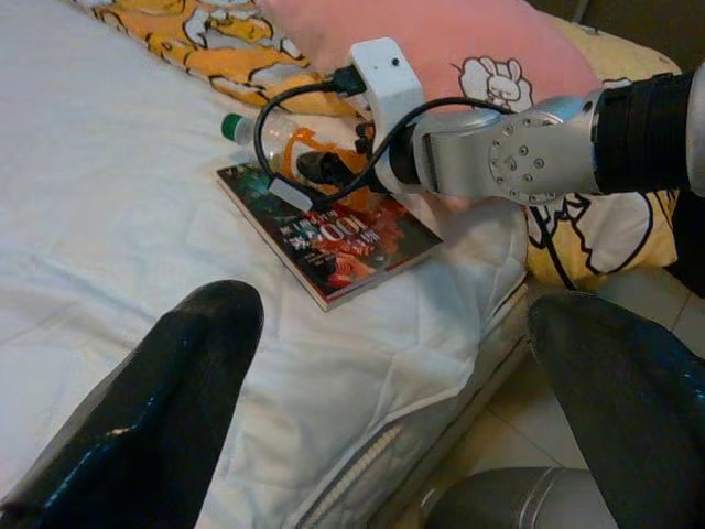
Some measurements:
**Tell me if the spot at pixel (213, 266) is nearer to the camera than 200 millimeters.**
no

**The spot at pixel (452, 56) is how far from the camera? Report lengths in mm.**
approx. 457 millimeters

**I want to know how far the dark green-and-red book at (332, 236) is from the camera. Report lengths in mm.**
approx. 424 millimeters

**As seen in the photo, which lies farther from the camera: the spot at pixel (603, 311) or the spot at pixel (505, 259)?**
the spot at pixel (505, 259)

